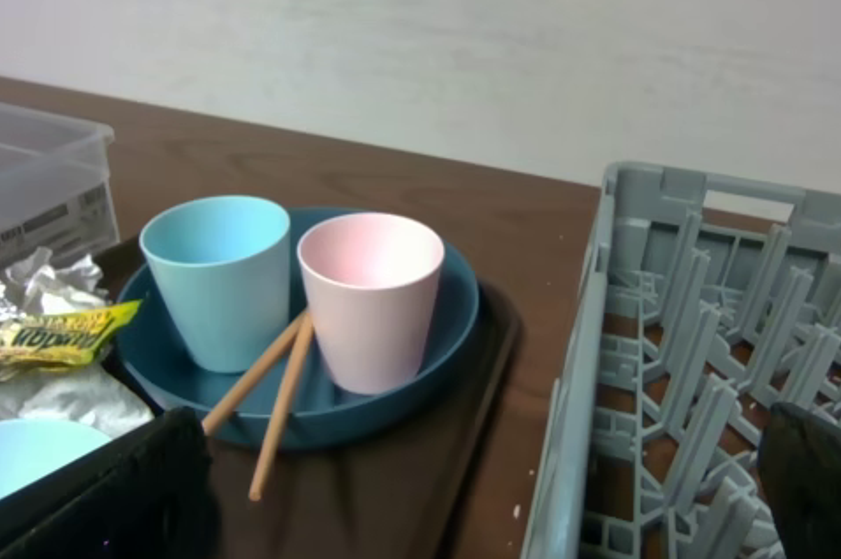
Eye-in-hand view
Prompt: Which side of the pink cup at [372, 252] would I tap, left or right as seen in the image, to move it closer to the light-blue cup at [215, 243]?
Response: right

Prompt: Passing an item from the spot of the pink cup at [372, 252] to the spot of the light-blue cup at [215, 243], which image direction does it move: right or left?
Response: left

